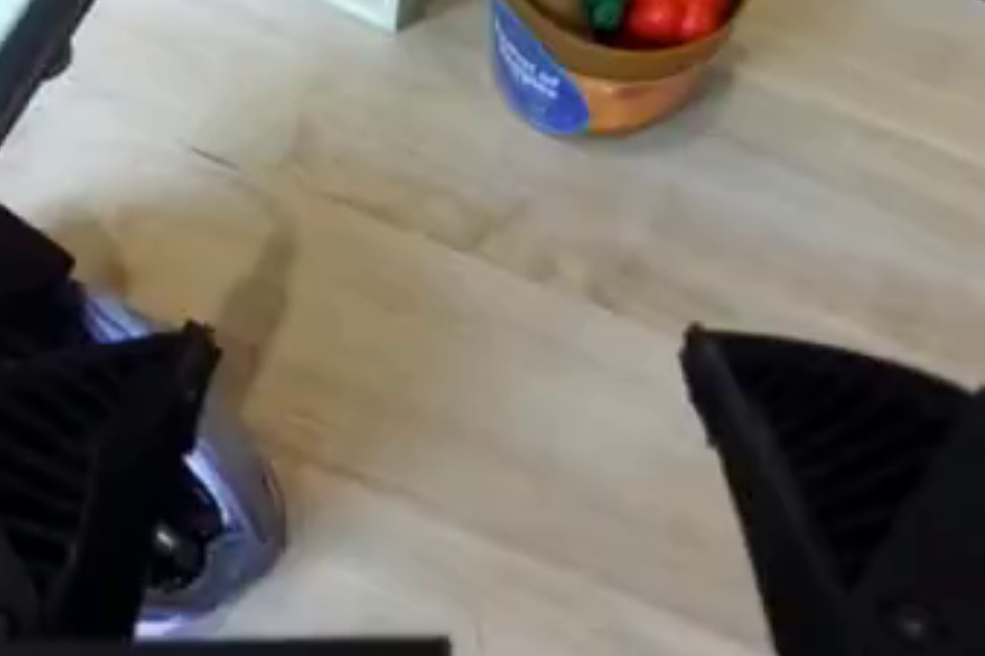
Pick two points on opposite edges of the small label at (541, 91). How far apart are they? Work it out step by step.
Actual size ≈ 7.0 cm
Edges: (494, 32), (574, 133)
Size in the image = √((574 − 494)² + (133 − 32)²) = 129 px
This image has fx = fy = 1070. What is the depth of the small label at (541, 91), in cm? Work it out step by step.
Distance = focal length × actual size / size in the image = 1070 × 7.0 / 129 = 58.1 cm
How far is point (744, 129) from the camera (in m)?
0.623
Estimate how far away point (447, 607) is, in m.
0.487
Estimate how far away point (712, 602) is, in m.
0.498
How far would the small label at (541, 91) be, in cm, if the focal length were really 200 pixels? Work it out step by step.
Distance = focal length × actual size / size in the image = 200 × 7.0 / 129 = 10.9 cm
